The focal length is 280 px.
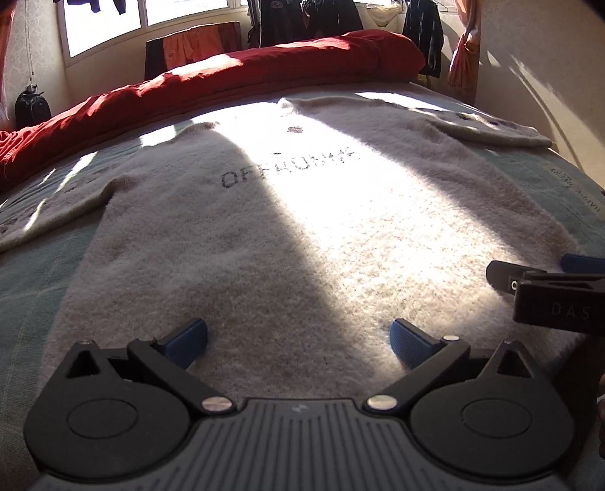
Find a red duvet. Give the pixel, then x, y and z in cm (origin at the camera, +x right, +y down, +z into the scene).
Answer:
(227, 83), at (-20.7, -48.6, 67.6)

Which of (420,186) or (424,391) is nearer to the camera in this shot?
(424,391)

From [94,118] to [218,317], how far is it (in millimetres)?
852

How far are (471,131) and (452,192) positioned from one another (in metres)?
0.227

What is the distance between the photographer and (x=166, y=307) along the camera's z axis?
0.516 ft

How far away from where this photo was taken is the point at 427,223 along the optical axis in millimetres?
203

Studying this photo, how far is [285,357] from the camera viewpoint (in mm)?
134

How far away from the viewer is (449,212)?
21.1 centimetres

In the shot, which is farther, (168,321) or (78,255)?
(78,255)

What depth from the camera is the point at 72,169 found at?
0.489 meters

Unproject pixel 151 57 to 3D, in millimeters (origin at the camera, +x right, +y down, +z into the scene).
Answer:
(-961, -1271, 1297)

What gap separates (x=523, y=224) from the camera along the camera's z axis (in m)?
0.197

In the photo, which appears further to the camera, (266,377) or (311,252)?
(311,252)

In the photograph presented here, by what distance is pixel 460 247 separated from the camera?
182 mm

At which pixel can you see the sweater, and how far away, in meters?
[303, 234], 0.202 meters

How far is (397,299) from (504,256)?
10.4 centimetres

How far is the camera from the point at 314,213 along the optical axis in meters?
0.221

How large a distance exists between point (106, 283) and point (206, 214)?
0.103m

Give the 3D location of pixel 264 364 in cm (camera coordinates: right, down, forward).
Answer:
(-1.7, 5.4, 13.1)
